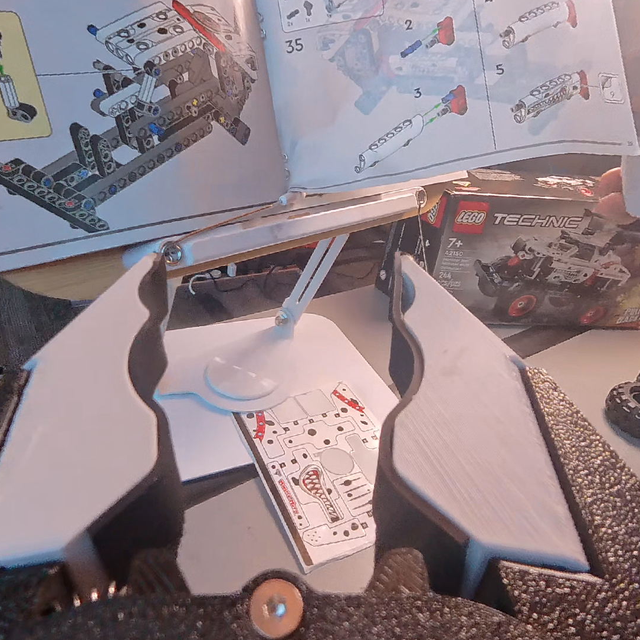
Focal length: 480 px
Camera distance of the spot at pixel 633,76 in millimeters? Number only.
534

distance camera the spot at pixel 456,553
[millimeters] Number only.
68

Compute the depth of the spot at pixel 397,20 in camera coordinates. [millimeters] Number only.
250

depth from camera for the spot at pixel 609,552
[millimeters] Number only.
66

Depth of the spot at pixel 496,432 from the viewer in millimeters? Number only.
81

